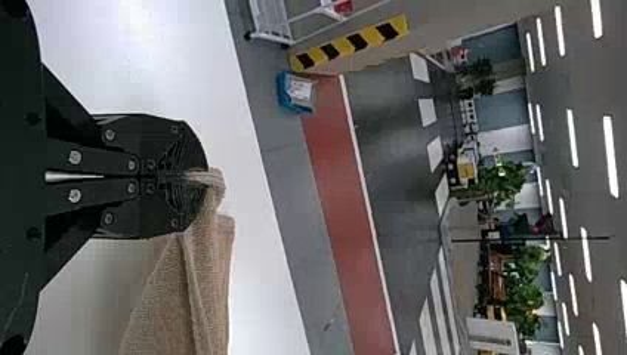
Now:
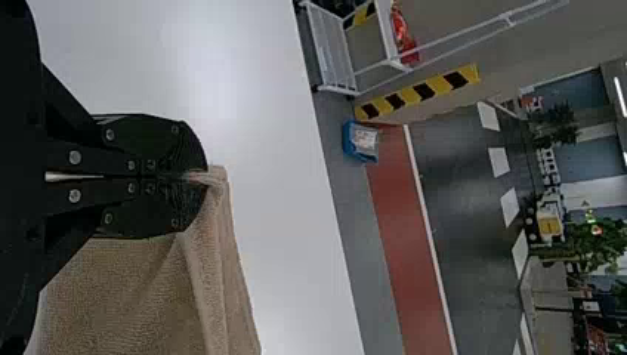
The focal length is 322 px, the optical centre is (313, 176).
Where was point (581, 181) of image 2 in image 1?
[494, 129]
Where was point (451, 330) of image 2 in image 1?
[381, 265]
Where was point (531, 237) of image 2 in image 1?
[452, 180]
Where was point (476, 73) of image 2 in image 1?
[406, 24]
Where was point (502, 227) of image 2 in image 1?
[427, 172]
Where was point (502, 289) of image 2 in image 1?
[425, 226]
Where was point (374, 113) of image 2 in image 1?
[310, 63]
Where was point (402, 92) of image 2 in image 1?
[337, 42]
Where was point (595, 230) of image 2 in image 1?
[501, 172]
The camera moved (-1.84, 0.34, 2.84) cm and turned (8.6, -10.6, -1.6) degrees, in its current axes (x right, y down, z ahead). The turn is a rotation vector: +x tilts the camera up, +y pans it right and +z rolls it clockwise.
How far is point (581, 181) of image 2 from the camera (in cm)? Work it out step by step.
Match in image 1: (494, 129)
Lens distortion: small
With the camera's turn undone = (494, 129) rotated by (-8.6, 10.6, 1.6) degrees = (581, 181)
Shift in x = 581 - 581 = 0 px, too small to triangulate
Depth by eye ≈ 1155.4 cm
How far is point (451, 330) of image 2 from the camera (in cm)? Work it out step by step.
Match in image 1: (381, 265)
Lens distortion: small
With the camera's turn undone = (381, 265) rotated by (-8.6, 10.6, 1.6) degrees = (449, 330)
Shift in x = 449 - 451 = -2 px, too small to triangulate
Depth by eye ≈ 288.9 cm
